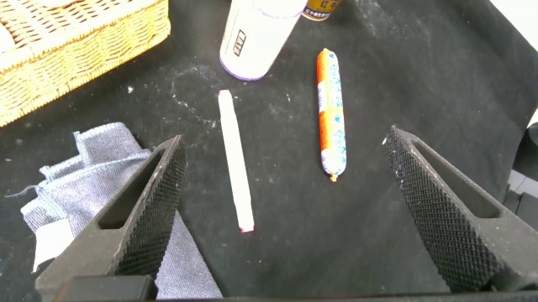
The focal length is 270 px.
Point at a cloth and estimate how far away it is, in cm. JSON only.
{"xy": [82, 181], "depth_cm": 20.9}
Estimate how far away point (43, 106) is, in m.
0.25
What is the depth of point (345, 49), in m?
0.40
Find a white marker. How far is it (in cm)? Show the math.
Position in the image: (229, 120)
Edges: (224, 90), (247, 230)
Size in pixels = √((247 - 224)² + (230 - 90)²) = 142 px
Physical size ≈ 15.5 cm
Distance from the camera = focal length × physical size / size in pixels = 270 × 15.5 / 142 = 29.5 cm
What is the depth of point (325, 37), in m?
0.39
